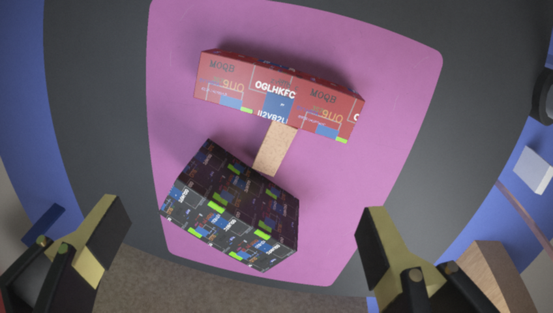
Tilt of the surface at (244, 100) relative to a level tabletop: 0 degrees
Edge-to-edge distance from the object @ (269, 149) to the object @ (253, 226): 1.1 cm
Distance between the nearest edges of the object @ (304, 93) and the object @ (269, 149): 0.6 cm
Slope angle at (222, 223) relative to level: 0 degrees
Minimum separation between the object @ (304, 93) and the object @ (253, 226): 6.1 cm
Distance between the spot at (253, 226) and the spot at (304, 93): 13.5 cm
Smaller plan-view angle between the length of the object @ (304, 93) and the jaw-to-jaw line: 14 degrees
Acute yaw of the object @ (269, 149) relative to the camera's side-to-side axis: 67 degrees
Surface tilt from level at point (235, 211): 89 degrees
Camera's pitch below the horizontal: 60 degrees
